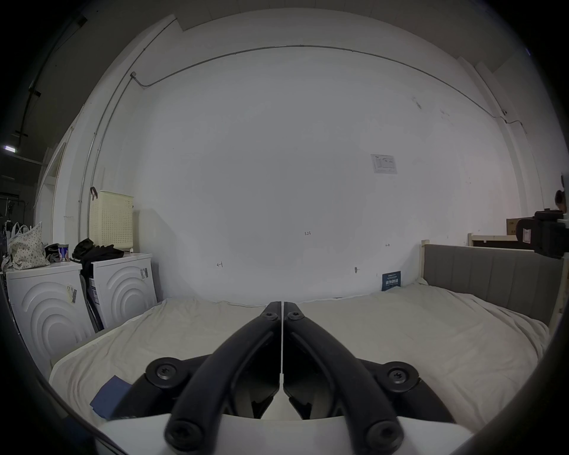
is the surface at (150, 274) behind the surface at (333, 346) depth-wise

Yes.

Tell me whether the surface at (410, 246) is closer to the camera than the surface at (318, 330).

No.

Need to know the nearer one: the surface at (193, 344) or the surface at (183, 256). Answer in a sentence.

The surface at (193, 344) is closer.

